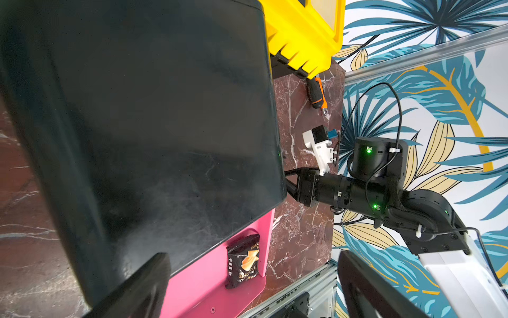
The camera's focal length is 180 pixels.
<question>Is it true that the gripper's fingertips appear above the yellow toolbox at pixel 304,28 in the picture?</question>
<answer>no</answer>
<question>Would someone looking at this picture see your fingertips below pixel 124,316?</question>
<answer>no</answer>
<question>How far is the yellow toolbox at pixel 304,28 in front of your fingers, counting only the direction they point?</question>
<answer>221 millimetres</answer>
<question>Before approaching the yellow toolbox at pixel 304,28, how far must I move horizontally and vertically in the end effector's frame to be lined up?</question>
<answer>right: 68 millimetres / up: 126 millimetres</answer>
